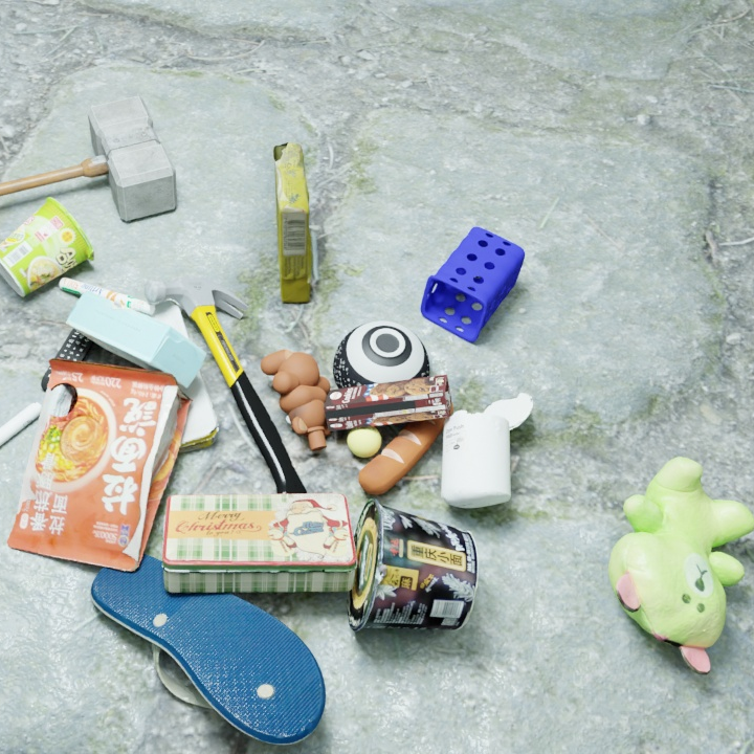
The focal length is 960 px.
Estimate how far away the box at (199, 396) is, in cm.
118.5
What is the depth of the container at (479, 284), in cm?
124.3
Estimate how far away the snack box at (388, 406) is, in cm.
112.6
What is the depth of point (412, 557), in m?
0.951
